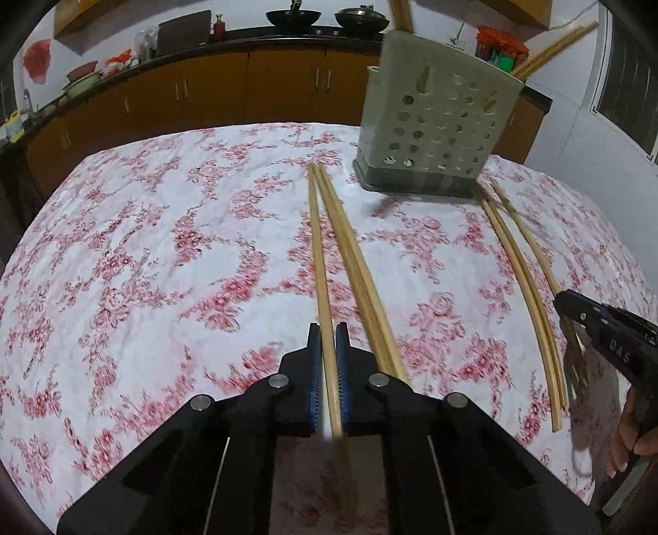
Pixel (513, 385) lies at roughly 0.116 m from the camera.
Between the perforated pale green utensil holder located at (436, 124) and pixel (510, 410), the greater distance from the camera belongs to the perforated pale green utensil holder located at (436, 124).
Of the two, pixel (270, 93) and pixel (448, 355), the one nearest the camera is pixel (448, 355).
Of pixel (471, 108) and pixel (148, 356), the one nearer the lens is pixel (148, 356).
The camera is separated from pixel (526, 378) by 0.119 m.
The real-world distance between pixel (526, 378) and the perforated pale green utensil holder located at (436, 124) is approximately 0.206 m.
